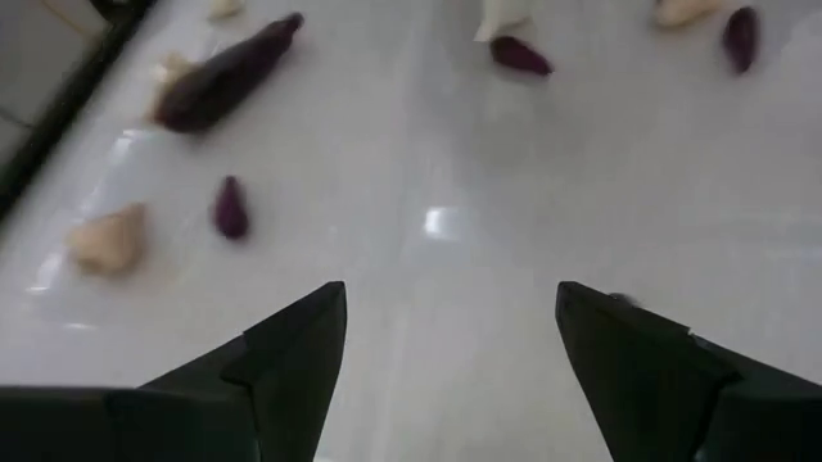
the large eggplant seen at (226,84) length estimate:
14.3 cm
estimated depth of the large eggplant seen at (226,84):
36.2 cm
